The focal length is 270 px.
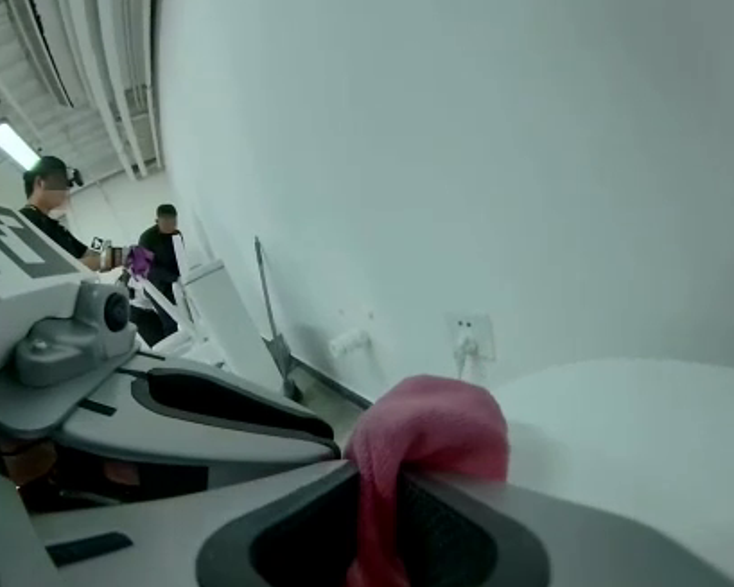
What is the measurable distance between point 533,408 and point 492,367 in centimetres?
27.0

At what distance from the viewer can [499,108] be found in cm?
25.6

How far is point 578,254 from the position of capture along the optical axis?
0.250 metres

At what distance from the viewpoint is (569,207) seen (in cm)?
24.1

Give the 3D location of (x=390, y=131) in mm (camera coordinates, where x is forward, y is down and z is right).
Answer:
(385, -243, 33)

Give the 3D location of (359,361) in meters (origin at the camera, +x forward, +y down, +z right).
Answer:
(0.814, 0.209, -0.023)

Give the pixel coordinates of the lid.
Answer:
[699, 455]

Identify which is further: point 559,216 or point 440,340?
point 440,340

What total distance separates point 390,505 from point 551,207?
0.312 m

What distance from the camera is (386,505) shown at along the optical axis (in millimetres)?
84

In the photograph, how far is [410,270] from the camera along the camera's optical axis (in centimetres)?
47.4

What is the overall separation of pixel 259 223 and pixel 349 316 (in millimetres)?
545

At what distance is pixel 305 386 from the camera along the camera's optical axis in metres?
1.309

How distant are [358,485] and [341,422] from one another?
1.012 metres

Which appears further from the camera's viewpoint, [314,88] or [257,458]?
[314,88]

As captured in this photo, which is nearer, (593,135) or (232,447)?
(232,447)

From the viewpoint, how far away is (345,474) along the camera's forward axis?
3.22 inches

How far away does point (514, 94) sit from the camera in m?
0.237
